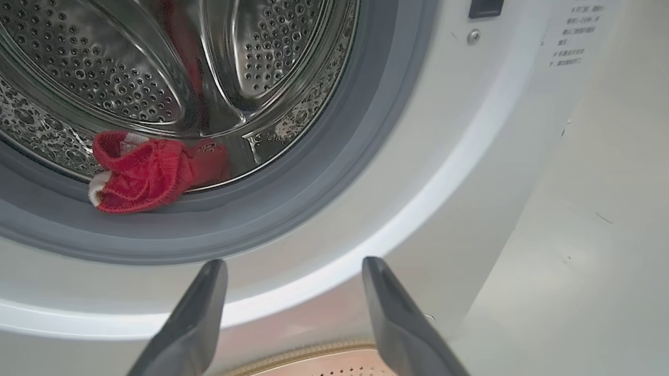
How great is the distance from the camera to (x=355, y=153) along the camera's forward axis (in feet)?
0.784

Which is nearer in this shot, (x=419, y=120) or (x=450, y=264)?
(x=419, y=120)

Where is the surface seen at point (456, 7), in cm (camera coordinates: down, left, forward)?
(-9.8, -6.6, 20.3)

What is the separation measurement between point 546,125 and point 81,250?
1.098 feet

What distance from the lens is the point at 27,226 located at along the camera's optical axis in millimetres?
192

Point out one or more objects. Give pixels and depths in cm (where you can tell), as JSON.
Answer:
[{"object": "grey rubber seal", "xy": [330, 171], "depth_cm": 24.4}, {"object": "steel drum", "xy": [118, 65]}]

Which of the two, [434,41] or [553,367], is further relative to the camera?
[553,367]

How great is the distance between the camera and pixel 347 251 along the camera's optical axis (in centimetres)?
30.3

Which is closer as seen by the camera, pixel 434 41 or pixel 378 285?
pixel 378 285

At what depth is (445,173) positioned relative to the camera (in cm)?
27.5

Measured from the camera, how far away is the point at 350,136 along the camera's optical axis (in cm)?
23.5

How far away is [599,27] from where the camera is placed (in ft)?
0.744

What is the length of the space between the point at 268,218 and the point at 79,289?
0.505 feet

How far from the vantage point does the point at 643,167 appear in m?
0.829

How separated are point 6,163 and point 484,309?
58.6 centimetres

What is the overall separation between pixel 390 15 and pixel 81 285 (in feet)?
0.904

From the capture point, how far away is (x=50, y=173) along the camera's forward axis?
8.75 inches

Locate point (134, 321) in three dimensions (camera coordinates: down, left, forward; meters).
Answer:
(0.109, 0.163, 0.262)
